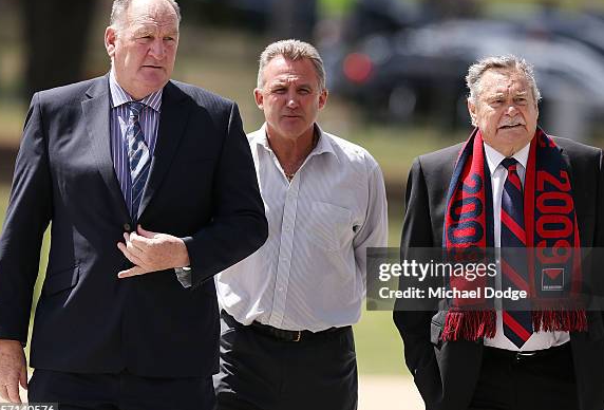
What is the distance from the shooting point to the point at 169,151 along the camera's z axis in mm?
9165

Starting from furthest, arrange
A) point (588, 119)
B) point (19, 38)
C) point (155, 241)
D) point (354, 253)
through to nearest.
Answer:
point (19, 38)
point (588, 119)
point (354, 253)
point (155, 241)

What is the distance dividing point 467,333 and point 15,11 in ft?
222

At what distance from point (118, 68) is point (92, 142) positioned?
297mm

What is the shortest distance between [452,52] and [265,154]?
144ft

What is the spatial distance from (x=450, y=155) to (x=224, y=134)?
0.95 m

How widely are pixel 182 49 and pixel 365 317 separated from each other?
48462mm

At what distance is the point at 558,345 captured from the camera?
377 inches

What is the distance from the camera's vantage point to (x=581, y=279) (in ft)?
31.8

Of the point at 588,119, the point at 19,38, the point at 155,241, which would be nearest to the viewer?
the point at 155,241

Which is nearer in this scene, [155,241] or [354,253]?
[155,241]

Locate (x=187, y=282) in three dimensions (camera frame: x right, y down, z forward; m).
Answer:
(-0.37, 0.25, 8.99)

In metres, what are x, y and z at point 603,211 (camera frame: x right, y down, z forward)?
(1.05, 0.02, 9.68)

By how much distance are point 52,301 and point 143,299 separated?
0.32m

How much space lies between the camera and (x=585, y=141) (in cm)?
4755

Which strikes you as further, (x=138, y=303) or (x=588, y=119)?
(x=588, y=119)

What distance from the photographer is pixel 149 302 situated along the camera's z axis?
29.9ft

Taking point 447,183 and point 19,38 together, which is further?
point 19,38

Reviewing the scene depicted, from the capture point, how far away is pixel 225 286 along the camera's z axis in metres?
11.0

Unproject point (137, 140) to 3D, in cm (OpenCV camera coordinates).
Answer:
(-55, -22, 926)

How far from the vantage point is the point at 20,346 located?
9127mm

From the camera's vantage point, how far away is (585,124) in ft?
159

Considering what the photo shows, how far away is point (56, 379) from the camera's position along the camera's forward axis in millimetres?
9088
